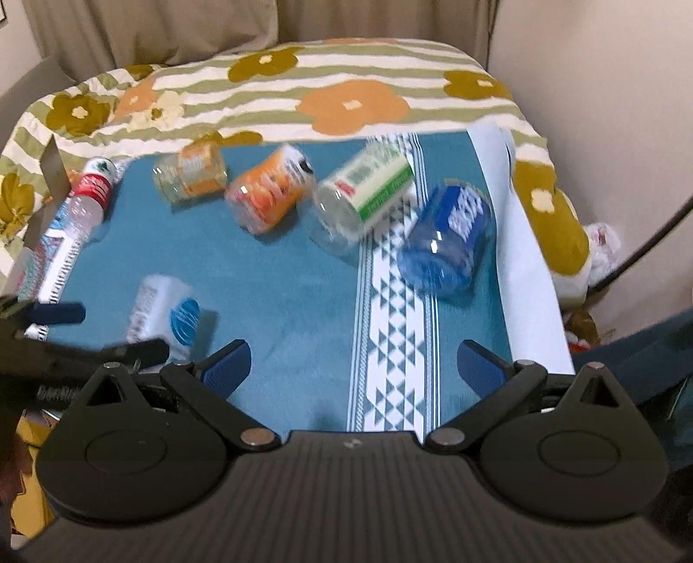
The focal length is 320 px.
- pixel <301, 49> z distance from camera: 95.8cm
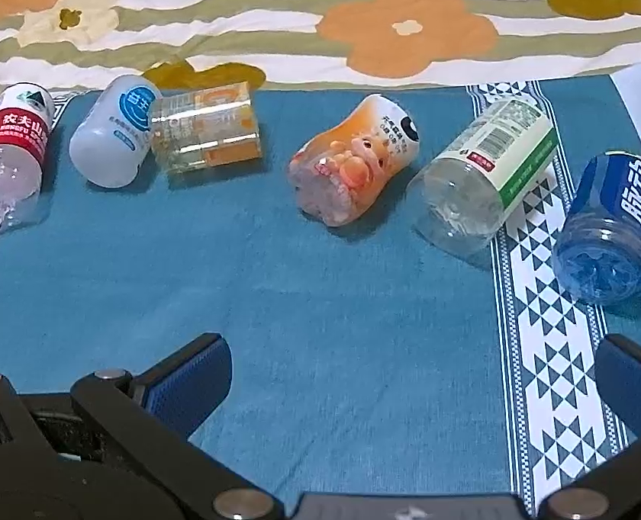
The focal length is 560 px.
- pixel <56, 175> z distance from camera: 45.2cm
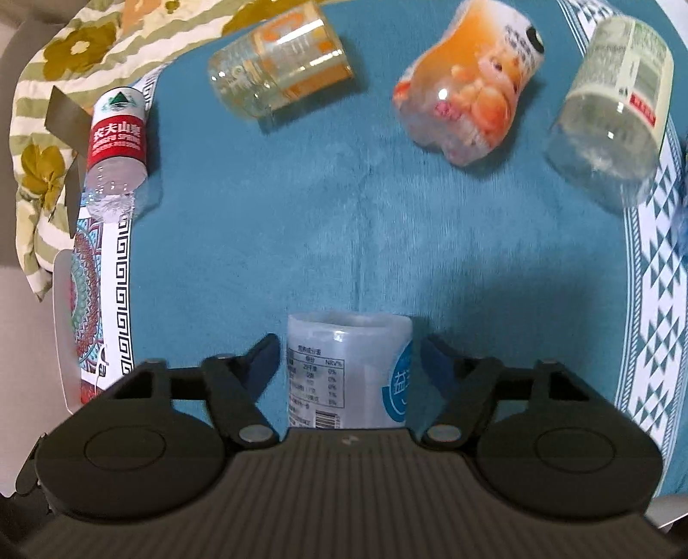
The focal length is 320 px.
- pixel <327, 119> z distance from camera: 19.4cm
